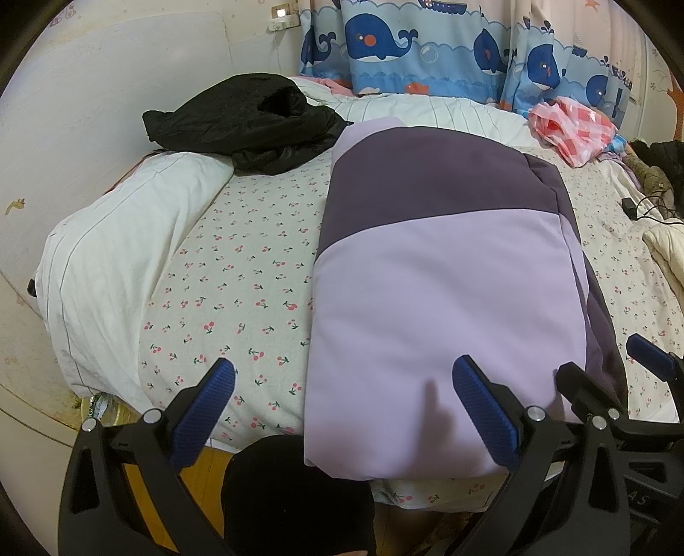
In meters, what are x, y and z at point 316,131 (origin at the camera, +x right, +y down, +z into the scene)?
(-0.069, -0.403, 0.598)

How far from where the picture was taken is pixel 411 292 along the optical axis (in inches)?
6.00

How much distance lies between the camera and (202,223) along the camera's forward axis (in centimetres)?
47.5

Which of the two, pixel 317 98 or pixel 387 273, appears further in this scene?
pixel 317 98

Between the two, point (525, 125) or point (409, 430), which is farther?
point (525, 125)

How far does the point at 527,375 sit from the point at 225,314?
13.08 inches

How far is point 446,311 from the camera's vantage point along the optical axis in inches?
5.56

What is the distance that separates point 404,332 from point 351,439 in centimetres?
6.8

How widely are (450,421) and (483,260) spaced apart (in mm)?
97

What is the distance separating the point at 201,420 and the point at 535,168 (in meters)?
0.32

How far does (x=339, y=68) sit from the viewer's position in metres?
0.86

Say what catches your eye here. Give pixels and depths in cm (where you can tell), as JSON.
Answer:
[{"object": "cherry-print bed", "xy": [239, 295], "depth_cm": 34.7}, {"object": "pillow", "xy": [115, 256]}, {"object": "jacket", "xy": [252, 119], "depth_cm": 51.7}, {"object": "folded garment", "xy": [444, 300], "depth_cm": 14.5}]

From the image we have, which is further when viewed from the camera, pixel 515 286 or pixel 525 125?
pixel 525 125

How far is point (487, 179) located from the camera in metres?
0.18

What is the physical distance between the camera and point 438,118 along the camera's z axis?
718 mm

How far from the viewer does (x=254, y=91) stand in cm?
56.2

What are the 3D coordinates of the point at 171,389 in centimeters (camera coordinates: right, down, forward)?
(-22.4, 13.4, 27.4)

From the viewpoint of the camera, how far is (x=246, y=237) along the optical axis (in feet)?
1.44
